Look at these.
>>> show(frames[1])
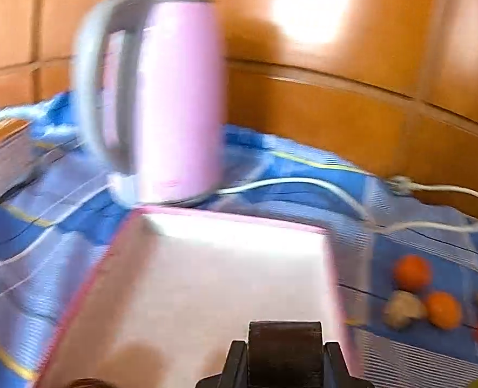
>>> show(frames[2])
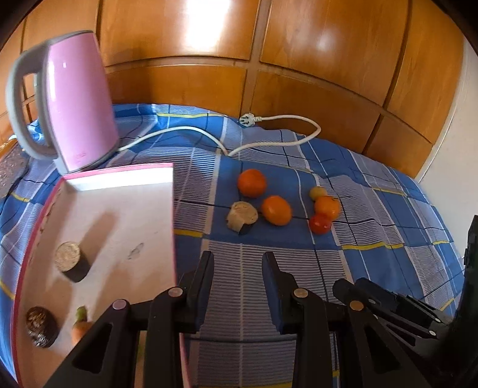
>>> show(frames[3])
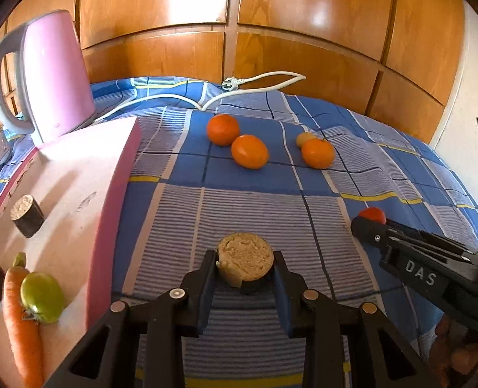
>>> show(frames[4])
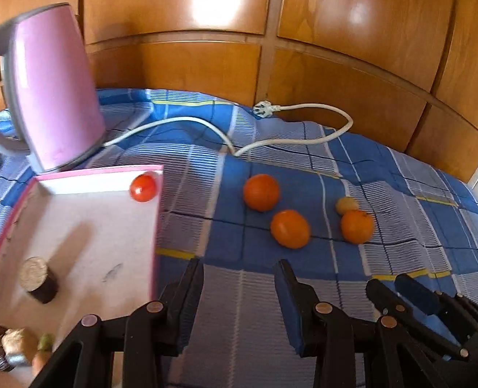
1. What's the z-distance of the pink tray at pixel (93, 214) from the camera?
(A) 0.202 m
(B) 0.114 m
(A)
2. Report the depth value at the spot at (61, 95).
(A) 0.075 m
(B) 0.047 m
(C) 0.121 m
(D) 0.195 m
(D)
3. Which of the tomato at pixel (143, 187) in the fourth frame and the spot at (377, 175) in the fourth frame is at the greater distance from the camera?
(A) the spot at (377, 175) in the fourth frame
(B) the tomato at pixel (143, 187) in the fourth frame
(A)
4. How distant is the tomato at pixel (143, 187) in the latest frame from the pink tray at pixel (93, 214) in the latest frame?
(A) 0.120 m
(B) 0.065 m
(B)
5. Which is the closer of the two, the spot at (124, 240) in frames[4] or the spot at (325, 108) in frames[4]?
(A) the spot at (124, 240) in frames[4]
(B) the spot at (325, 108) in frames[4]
(A)
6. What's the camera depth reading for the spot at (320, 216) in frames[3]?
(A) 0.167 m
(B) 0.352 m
(A)
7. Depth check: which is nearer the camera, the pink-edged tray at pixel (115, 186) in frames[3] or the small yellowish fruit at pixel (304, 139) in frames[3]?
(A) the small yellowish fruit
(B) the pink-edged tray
(B)
